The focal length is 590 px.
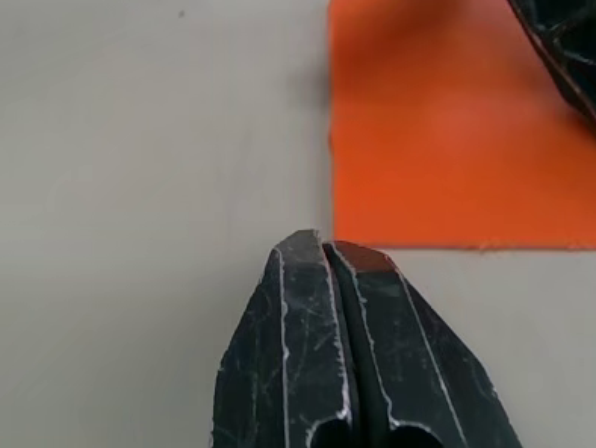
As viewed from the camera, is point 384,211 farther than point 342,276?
Yes

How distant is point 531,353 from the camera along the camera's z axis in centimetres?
10.0

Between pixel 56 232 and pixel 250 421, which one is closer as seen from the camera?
pixel 250 421

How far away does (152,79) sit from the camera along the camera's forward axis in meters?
0.138

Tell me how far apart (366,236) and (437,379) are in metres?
0.046

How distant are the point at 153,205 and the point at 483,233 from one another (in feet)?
0.208

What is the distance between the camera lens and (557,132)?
12.2 cm

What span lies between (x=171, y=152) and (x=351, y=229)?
43mm

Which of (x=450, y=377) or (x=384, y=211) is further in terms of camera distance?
(x=384, y=211)

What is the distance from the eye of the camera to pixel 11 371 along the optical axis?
97 millimetres

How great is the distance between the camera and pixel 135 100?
13.4 centimetres

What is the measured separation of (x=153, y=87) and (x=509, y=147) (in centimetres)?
8.0

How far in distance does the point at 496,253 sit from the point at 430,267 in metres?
0.013

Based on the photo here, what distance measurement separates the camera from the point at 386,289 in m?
0.075

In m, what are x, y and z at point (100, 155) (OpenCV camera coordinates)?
(-0.042, -0.015, 0.125)

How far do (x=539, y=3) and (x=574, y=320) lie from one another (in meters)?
0.060

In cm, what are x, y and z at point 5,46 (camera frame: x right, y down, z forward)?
(-7.4, -4.5, 14.4)

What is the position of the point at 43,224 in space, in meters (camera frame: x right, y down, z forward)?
(-0.049, 0.000, 0.114)

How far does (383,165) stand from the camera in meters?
0.120

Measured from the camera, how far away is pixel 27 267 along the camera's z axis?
109mm

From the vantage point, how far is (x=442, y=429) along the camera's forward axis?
60 mm
